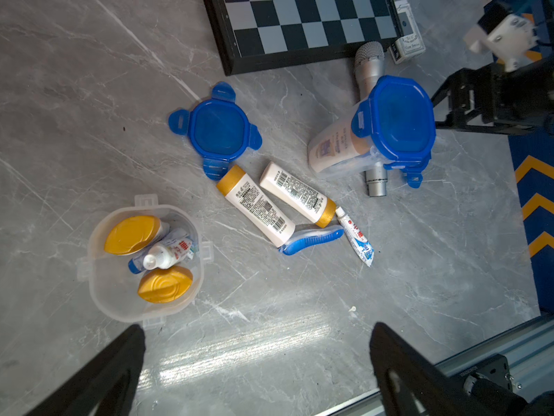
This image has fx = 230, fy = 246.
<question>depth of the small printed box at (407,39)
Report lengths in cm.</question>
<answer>Approximately 44.4 cm.</answer>
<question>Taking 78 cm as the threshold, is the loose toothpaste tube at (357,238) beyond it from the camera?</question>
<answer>No.</answer>
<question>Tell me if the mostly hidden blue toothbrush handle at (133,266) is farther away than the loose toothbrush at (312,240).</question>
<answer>No.</answer>
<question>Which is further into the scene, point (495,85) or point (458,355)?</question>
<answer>Point (458,355).</answer>
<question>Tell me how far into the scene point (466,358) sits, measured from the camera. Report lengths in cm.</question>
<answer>Approximately 46.3 cm.</answer>
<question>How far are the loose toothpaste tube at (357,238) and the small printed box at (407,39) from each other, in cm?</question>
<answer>Approximately 36.0 cm.</answer>
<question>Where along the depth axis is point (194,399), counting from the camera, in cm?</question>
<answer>Approximately 28.8 cm.</answer>
